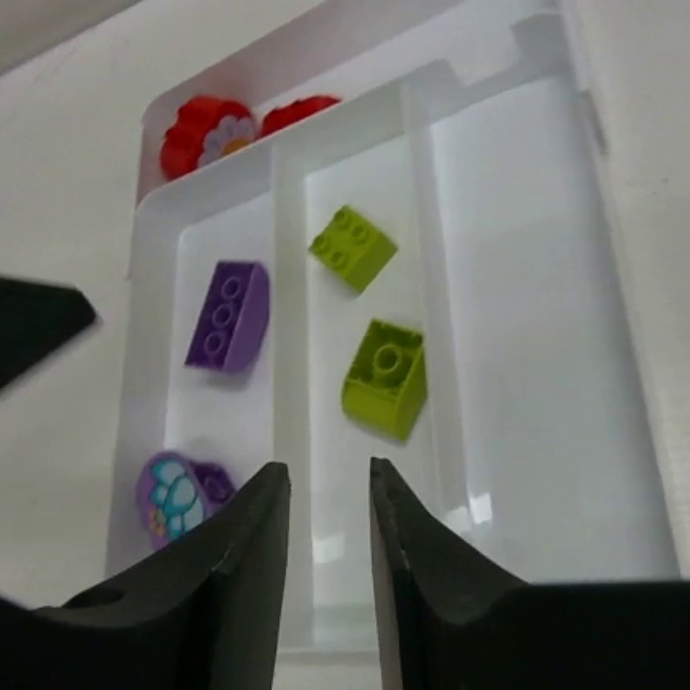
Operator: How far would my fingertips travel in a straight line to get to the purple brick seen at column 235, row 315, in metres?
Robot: 0.211
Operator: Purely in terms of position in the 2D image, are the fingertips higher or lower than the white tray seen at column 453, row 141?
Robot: lower
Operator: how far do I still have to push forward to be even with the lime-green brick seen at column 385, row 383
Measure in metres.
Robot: 0.105
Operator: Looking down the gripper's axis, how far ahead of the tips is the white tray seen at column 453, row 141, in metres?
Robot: 0.228
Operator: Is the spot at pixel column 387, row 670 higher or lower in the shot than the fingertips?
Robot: lower
